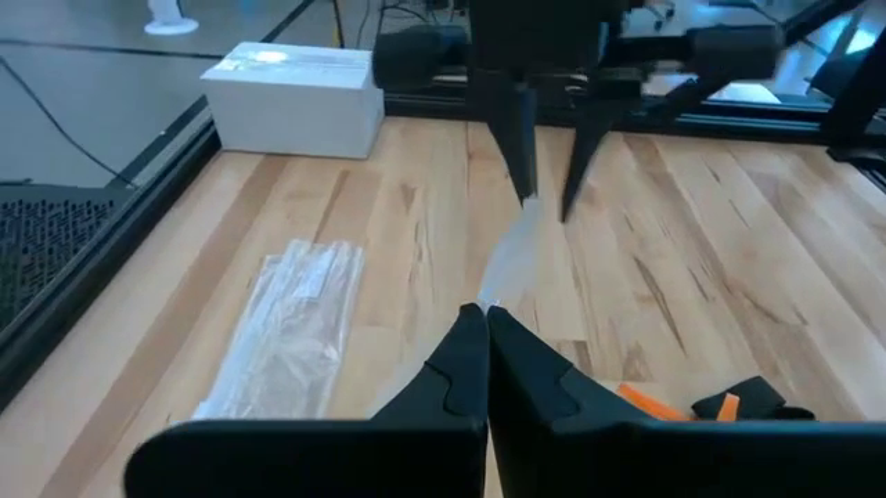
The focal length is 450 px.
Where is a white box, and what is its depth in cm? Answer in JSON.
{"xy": [296, 98], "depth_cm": 43.5}
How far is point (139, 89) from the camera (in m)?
2.242
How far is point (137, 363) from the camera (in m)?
0.291
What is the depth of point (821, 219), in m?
0.440
